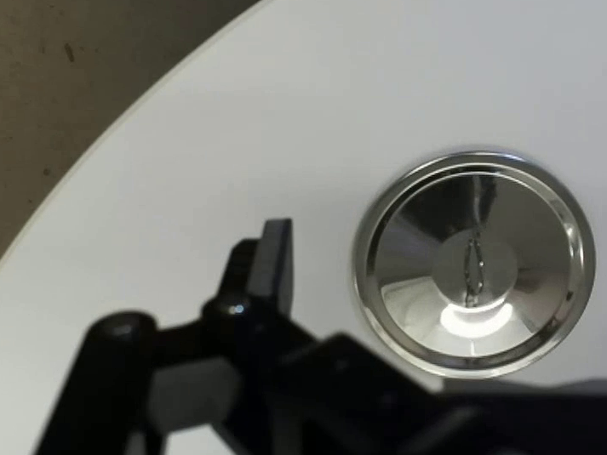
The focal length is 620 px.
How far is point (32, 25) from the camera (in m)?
1.048
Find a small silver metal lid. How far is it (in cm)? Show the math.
Location: (473, 241)
Opposite edges: (353, 264), (593, 264)
Size in pixels = 593 − 353 = 240 px
True size ≈ 10.4 cm
Distance from the camera = focal length × true size ÷ size in pixels = 620 × 10.4 ÷ 240 = 26.9 cm
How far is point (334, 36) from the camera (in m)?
0.254
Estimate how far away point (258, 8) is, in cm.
25.3
